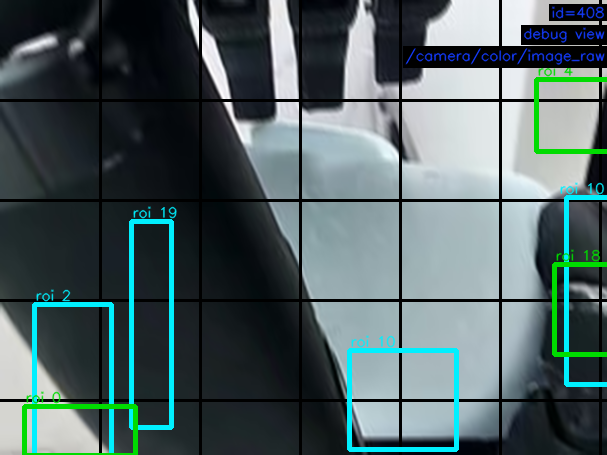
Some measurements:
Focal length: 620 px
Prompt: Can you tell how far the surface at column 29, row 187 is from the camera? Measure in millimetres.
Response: 59

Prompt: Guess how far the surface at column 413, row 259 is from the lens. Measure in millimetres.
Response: 143

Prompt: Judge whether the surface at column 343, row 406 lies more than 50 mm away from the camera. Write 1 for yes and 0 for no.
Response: 1

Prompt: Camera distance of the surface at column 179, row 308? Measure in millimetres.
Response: 70

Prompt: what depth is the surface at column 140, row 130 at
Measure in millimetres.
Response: 60

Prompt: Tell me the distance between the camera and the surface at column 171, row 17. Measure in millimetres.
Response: 62

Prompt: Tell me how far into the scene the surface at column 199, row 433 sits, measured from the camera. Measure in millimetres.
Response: 80

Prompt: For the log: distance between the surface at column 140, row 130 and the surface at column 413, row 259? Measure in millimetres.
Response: 94

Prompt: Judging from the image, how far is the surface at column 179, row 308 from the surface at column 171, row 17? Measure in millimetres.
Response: 32

